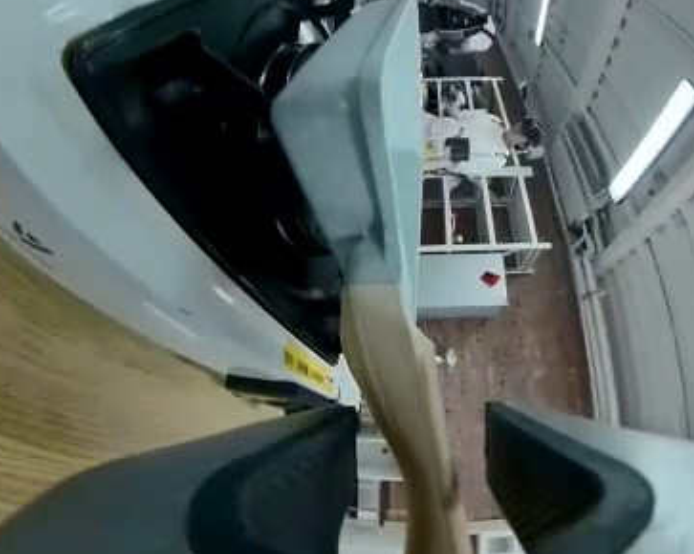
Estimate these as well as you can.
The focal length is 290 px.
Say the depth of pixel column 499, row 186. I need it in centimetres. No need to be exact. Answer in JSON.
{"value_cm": 322}
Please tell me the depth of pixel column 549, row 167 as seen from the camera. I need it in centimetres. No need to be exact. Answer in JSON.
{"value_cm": 320}
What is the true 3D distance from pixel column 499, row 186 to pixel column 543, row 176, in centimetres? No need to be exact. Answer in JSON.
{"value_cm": 69}
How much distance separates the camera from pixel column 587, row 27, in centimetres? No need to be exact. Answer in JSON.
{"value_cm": 190}
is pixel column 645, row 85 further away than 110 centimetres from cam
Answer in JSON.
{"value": true}
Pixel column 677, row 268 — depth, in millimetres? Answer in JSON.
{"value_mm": 1350}
